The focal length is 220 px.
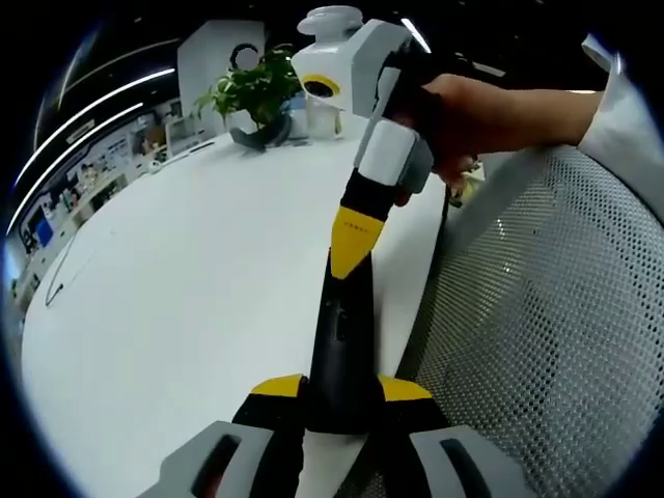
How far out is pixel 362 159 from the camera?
98 millimetres

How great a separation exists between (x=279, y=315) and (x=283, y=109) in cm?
58.2

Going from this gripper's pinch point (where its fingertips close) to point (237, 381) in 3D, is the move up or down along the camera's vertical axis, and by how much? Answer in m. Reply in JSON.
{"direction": "down", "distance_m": 0.025}

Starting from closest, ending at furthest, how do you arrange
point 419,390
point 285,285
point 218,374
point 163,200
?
point 419,390, point 218,374, point 285,285, point 163,200

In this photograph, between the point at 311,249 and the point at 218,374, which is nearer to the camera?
the point at 218,374

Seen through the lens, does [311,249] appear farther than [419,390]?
Yes

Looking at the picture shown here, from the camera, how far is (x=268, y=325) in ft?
0.492

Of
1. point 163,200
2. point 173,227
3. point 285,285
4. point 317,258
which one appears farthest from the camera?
point 163,200

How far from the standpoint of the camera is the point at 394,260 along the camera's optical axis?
7.74 inches

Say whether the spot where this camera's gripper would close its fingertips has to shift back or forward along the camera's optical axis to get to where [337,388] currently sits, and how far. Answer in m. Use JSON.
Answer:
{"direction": "back", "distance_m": 0.027}

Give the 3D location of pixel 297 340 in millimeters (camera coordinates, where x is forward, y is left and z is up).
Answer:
(142, 32, -50)

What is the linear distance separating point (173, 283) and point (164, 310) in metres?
0.034

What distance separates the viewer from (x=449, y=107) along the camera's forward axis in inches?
3.73

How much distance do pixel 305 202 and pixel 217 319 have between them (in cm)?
18.1

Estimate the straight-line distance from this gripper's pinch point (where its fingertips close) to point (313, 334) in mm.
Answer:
29

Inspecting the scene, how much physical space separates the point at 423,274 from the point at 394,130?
0.129 metres

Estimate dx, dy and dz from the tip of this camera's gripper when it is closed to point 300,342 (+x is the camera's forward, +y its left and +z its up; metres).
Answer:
(0.017, 0.027, -0.001)

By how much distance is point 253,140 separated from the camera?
43.8 cm

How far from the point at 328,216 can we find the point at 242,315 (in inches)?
5.80

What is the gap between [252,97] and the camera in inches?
16.73

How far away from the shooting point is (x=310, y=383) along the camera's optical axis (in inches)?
4.10

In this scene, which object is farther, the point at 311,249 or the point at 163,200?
the point at 163,200

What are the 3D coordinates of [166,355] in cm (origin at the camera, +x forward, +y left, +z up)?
(12.3, 14.3, -7.1)

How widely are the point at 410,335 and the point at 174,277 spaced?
0.764 feet

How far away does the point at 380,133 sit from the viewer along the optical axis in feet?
0.291

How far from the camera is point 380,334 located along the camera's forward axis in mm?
146

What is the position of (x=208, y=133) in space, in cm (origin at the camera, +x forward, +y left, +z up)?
(201.0, 173.9, 171.1)
